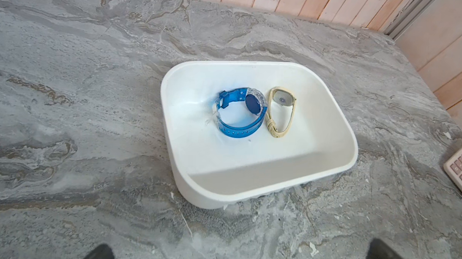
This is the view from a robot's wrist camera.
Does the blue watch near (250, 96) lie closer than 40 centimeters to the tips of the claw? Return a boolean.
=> True
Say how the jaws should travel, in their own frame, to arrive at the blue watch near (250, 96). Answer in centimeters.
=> Right by 1.4 centimeters, down by 5.8 centimeters and forward by 26.1 centimeters.
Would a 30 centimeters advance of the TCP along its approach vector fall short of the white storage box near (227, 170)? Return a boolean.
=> False
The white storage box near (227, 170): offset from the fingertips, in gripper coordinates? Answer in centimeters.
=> Left by 1.5 centimeters, down by 11.7 centimeters and forward by 18.4 centimeters.
